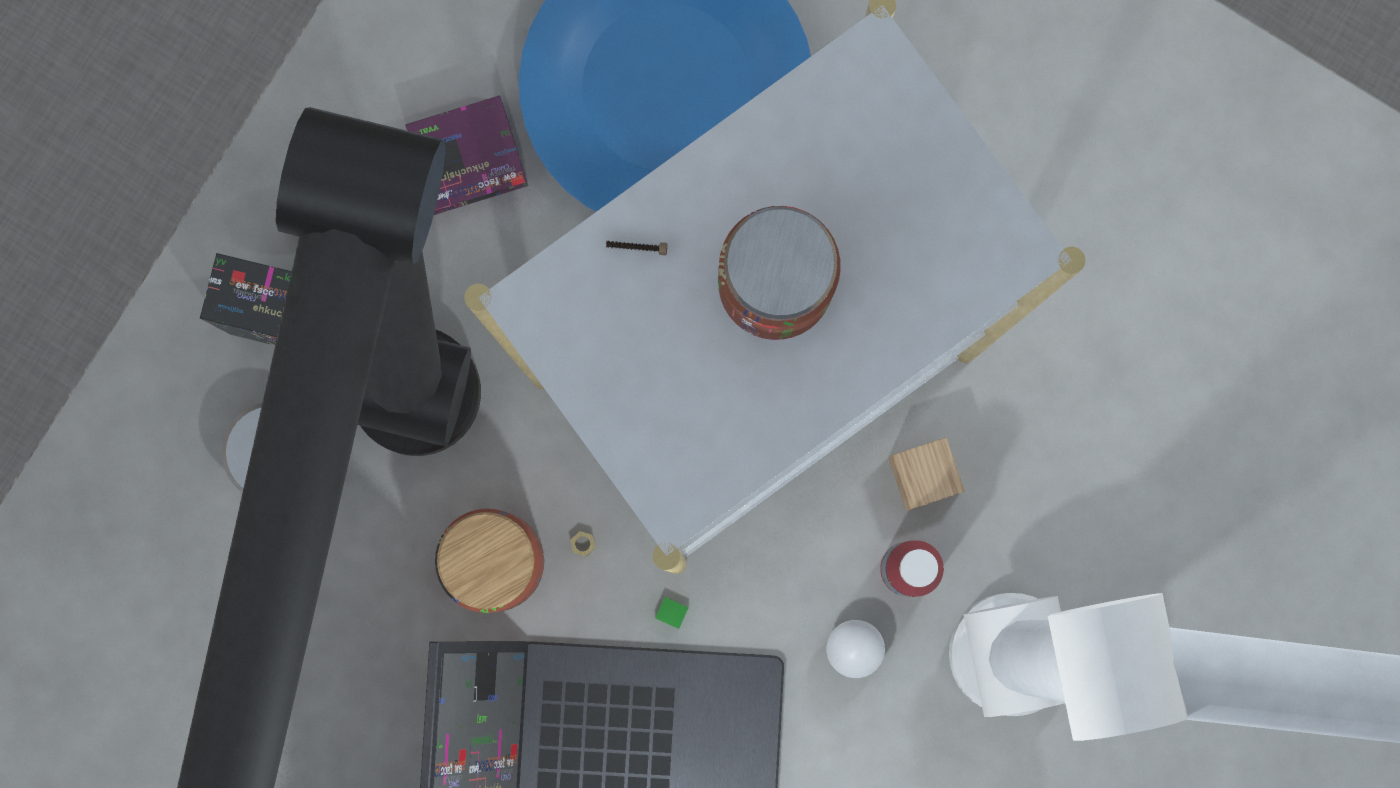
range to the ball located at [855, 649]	2.40 m.
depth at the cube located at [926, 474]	2.41 m.
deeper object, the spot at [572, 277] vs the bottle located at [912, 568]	The bottle located at [912, 568].
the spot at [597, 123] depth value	2.47 m.
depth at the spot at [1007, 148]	2.48 m.
